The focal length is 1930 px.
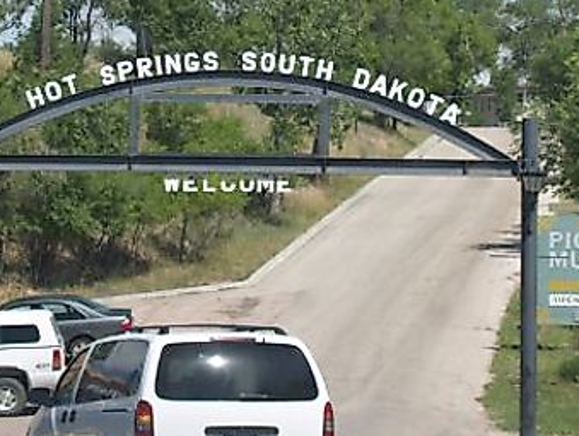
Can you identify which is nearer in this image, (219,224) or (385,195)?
(219,224)

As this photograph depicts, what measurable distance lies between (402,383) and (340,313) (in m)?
10.4

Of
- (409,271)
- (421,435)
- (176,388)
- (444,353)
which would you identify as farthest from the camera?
(409,271)

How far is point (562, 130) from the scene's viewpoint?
64.1 meters

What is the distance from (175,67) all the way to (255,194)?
138 ft

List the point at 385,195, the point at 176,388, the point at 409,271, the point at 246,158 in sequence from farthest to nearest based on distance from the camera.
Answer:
the point at 385,195, the point at 409,271, the point at 246,158, the point at 176,388

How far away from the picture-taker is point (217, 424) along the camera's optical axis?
17.6 meters

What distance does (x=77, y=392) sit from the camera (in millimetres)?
19243

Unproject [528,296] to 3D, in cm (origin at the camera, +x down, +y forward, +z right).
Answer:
(121, 2997, 369)

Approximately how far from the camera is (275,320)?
51.6 metres

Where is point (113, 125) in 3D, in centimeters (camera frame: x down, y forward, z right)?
(-287, 5986, -547)

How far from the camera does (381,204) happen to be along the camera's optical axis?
7626 cm

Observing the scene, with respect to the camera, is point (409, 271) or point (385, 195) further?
point (385, 195)

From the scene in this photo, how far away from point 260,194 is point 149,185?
41.1ft

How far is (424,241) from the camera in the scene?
219 ft

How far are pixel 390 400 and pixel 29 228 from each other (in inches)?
818

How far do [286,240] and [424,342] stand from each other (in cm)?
1922

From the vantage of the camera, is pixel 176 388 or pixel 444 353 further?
pixel 444 353

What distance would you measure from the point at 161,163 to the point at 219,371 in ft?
38.8

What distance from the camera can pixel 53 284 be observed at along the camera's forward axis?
5908cm

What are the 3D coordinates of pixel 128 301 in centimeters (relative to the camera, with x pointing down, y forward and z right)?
(240, 5539, -461)

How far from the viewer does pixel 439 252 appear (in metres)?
64.5

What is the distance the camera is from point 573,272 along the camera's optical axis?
4806 centimetres
